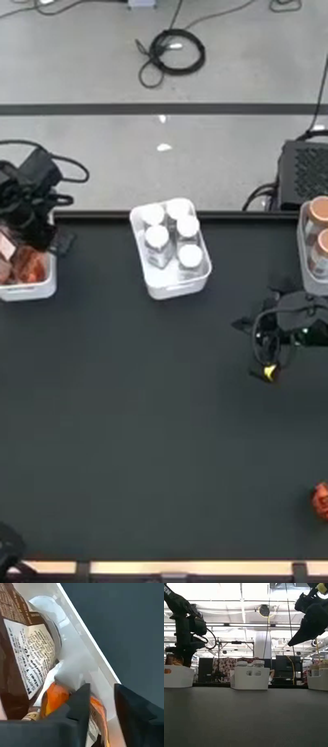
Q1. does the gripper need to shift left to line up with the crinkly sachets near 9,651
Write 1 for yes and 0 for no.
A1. 1

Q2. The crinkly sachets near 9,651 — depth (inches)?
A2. Around 2.7 inches.

